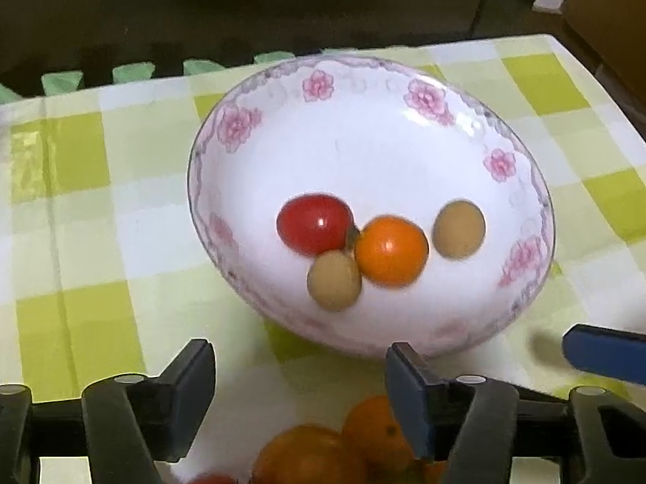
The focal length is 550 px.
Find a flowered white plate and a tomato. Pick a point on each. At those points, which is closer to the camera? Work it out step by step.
Flowered white plate: at (364, 129), depth: about 31.4 cm
Tomato: at (314, 226), depth: about 24.6 cm
Comparison: 24.6 < 31.4
Closer: tomato
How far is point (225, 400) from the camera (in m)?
0.224
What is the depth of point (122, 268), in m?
0.251
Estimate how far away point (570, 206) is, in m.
0.315
